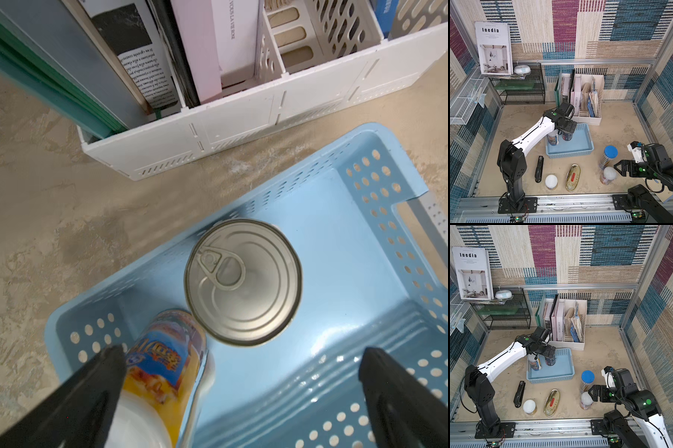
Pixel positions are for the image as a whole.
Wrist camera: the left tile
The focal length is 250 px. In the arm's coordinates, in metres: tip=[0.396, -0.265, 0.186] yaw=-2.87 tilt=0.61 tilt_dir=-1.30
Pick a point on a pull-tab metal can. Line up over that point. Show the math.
Pull-tab metal can: pixel (243, 281)
Where the gripper would land: (246, 321)
Offset right in the picture ≈ -0.002 m
Offset up in the picture ≈ 0.022 m
Picture right, in the arm's axes = (cos(yaw), sin(yaw)) = (cos(-2.87), sin(-2.87)) = (-0.963, -0.268)
Picture up, in the arm's axes = (-sin(yaw), cos(yaw)) = (0.268, -0.963)
Move = offset right × picture right + offset up × picture up = -0.002 × (-0.963, -0.268) + 0.022 × (0.268, -0.963) = (0.008, -0.021) m
New position = tip + move = (0.396, -0.265) + (0.008, -0.021) = (0.404, -0.286) m
Distance to move = √(0.008² + (-0.021)²) = 0.022 m
Lined up to begin with (within 0.02 m)? 0.022 ≥ 0.02, so no
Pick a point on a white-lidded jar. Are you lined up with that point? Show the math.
White-lidded jar: pixel (162, 372)
Where the gripper would land: (246, 321)
Offset right in the picture ≈ -0.052 m
Offset up in the picture ≈ -0.030 m
Picture right, in the arm's axes = (cos(yaw), sin(yaw)) = (cos(-2.87), sin(-2.87)) = (-0.963, -0.268)
Picture up, in the arm's axes = (-sin(yaw), cos(yaw)) = (0.268, -0.963)
Move = offset right × picture right + offset up × picture up = -0.052 × (-0.963, -0.268) + (-0.030) × (0.268, -0.963) = (0.042, 0.043) m
New position = tip + move = (0.396, -0.265) + (0.042, 0.043) = (0.438, -0.222) m
Distance to move = √(0.042² + 0.043²) = 0.060 m
Lined up (within 0.02 m)? 0.060 ≥ 0.02, so no
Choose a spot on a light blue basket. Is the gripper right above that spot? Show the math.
Light blue basket: pixel (441, 241)
Where the gripper would land: (246, 321)
Offset right in the picture ≈ 0.146 m
Offset up in the picture ≈ 0.047 m
Picture right, in the arm's axes = (cos(yaw), sin(yaw)) = (cos(-2.87), sin(-2.87)) = (-0.963, -0.268)
Picture up, in the arm's axes = (-sin(yaw), cos(yaw)) = (0.268, -0.963)
Move = offset right × picture right + offset up × picture up = 0.146 × (-0.963, -0.268) + 0.047 × (0.268, -0.963) = (-0.128, -0.084) m
New position = tip + move = (0.396, -0.265) + (-0.128, -0.084) = (0.268, -0.349) m
Distance to move = √((-0.128)² + (-0.084)²) = 0.153 m
Lined up (within 0.02 m)? 0.153 ≥ 0.02, so no
